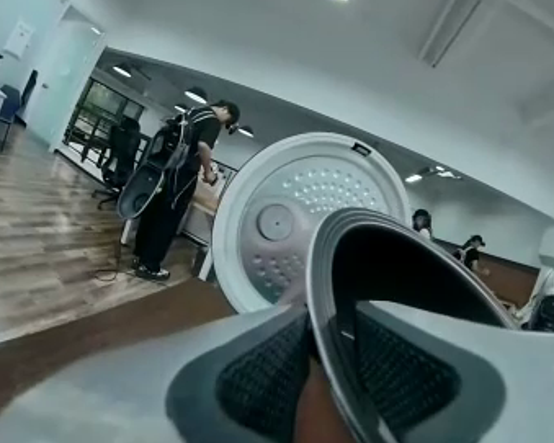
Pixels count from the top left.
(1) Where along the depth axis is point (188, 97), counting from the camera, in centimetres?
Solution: 517.3 cm
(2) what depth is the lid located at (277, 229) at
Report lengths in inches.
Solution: 11.2 in
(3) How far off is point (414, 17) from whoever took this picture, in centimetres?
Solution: 188.5 cm
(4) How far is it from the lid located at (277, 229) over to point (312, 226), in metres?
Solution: 0.048 m
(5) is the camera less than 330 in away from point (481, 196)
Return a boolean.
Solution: true
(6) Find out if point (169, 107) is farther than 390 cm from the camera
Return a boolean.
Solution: true
